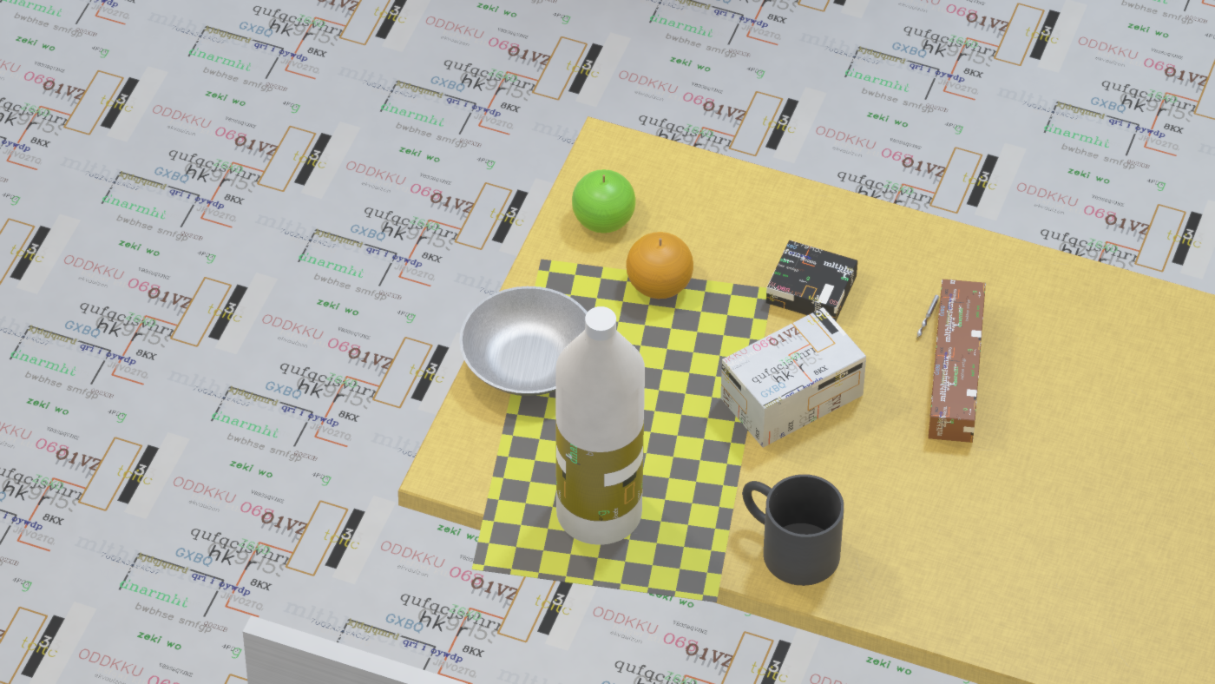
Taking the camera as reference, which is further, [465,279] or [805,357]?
[465,279]

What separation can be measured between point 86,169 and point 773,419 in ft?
5.450

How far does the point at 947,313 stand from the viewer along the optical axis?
185.91 inches

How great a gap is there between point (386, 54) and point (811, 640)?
1122 mm

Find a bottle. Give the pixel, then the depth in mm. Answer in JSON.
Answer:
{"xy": [600, 432], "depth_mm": 4431}

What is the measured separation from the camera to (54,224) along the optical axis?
5949 mm

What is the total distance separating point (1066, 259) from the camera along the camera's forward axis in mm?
4820

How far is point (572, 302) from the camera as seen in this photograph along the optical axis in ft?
15.524

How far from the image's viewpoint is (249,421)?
18.845ft

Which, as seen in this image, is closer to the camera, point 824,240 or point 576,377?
point 576,377

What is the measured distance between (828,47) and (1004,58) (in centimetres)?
24.2

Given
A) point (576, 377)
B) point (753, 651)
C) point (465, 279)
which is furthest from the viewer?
point (465, 279)

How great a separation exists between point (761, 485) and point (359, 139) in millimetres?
1644

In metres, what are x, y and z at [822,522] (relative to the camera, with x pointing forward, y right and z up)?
(4.579, 0.219, -0.185)

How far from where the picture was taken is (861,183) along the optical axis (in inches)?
236.34

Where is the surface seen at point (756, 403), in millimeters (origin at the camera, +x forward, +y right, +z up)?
(4617, 153, -63)

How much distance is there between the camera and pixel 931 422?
4.643 m

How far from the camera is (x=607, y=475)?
4.486 metres
